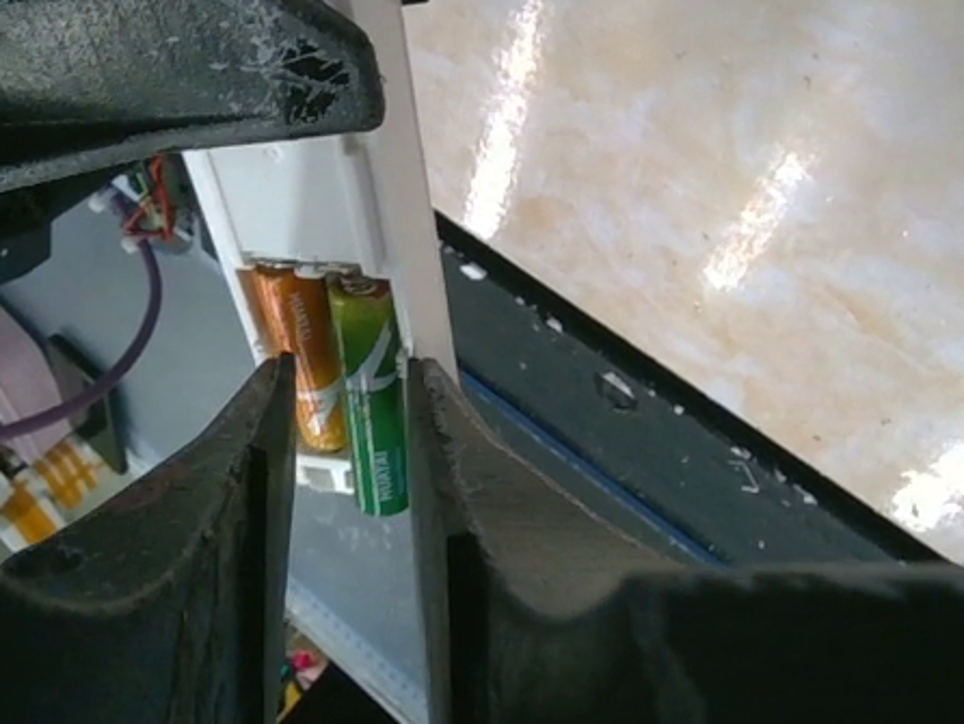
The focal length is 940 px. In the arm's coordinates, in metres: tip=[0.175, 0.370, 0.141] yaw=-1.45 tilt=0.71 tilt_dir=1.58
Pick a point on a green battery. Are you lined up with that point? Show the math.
Green battery: pixel (377, 437)
Where the gripper would land if it went straight down: (351, 368)
Error right in the picture: about 0.006 m
Error up in the picture: about -0.013 m
Picture right, in the arm's axes = (cos(yaw), sin(yaw)) = (cos(-1.45), sin(-1.45)) = (0.121, -0.993)
Picture up, in the arm's axes = (-sin(yaw), cos(yaw)) = (0.993, 0.121)
Move = error right * picture right + error up * picture up = 0.006 * (0.121, -0.993) + (-0.013) * (0.993, 0.121) = (-0.012, -0.008) m
Target = tip + move = (0.175, 0.370) + (-0.012, -0.008) = (0.163, 0.362) m
Length of the move = sqrt((-0.012)^2 + (-0.008)^2) = 0.014 m
Lined up (within 0.02 m)? 0.014 < 0.02, so yes
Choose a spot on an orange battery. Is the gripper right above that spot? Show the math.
Orange battery: pixel (308, 355)
Where the gripper would land if it went straight down: (351, 368)
Error right in the picture: about -0.006 m
Error up in the picture: about 0.001 m
Picture right, in the arm's axes = (cos(yaw), sin(yaw)) = (cos(-1.45), sin(-1.45)) = (0.121, -0.993)
Picture up, in the arm's axes = (-sin(yaw), cos(yaw)) = (0.993, 0.121)
Move = error right * picture right + error up * picture up = -0.006 * (0.121, -0.993) + 0.001 * (0.993, 0.121) = (0.000, 0.006) m
Target = tip + move = (0.175, 0.370) + (0.000, 0.006) = (0.175, 0.376) m
Length of the move = sqrt(0.000^2 + 0.006^2) = 0.006 m
Lined up (within 0.02 m)? 0.006 < 0.02, so yes
